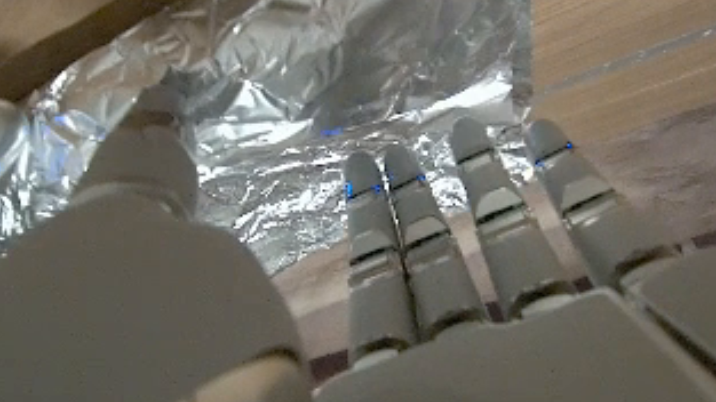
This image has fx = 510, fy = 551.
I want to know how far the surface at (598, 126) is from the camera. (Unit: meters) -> 0.497
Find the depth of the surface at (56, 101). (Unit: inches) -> 6.2
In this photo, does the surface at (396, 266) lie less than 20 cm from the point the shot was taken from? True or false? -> True
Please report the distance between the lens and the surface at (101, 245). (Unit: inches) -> 2.4
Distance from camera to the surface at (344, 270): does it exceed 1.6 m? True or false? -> False
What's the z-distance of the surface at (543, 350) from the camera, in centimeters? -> 6.5
